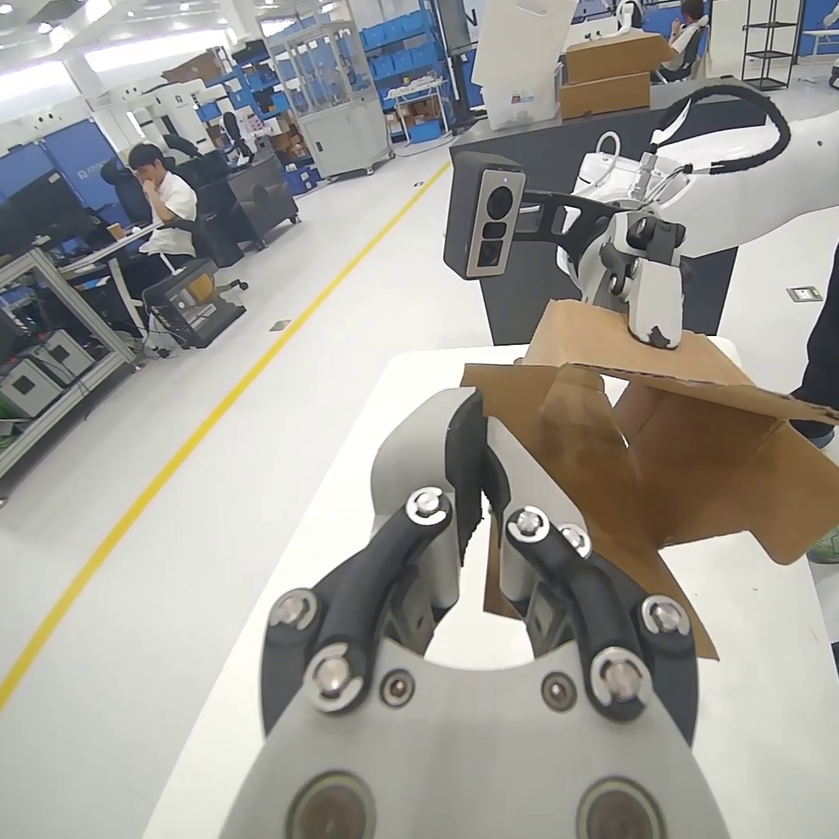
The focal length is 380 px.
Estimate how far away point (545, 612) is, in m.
0.079
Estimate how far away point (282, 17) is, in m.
4.339
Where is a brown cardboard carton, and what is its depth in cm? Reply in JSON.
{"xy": [639, 51], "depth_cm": 79.0}
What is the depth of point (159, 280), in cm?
249.2
